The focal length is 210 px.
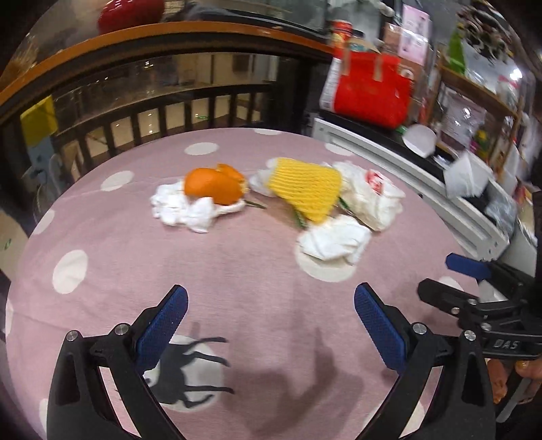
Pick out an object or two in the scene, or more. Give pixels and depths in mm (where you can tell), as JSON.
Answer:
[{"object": "pink dotted tablecloth", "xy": [237, 264], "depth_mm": 204}, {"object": "white plastic bag", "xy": [372, 199], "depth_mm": 258}, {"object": "dark wooden railing", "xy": [162, 119], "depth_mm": 808}, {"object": "yellow foam net", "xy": [305, 189]}, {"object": "crumpled tissue", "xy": [183, 210], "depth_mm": 221}, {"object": "red bag", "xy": [369, 88], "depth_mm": 487}]

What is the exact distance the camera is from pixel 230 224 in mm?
243

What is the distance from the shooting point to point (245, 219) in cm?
25.2

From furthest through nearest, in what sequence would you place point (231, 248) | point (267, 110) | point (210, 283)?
point (267, 110) → point (231, 248) → point (210, 283)

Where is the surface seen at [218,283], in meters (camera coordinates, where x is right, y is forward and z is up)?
(-0.050, 0.186, -0.052)

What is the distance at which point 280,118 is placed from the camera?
3.800ft

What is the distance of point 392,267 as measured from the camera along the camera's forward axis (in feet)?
0.710

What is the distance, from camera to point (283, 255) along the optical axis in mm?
218

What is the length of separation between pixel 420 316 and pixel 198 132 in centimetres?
56.7

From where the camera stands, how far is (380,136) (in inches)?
20.64

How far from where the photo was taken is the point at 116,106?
604 mm

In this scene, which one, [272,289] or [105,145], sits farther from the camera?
[105,145]

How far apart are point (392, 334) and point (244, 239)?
0.184 metres

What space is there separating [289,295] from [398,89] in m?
0.688

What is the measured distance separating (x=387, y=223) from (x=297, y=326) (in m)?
0.189

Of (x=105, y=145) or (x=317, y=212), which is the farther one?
(x=105, y=145)

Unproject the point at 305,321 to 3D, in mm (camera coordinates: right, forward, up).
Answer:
(29, 166, -82)

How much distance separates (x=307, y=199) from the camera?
229 mm
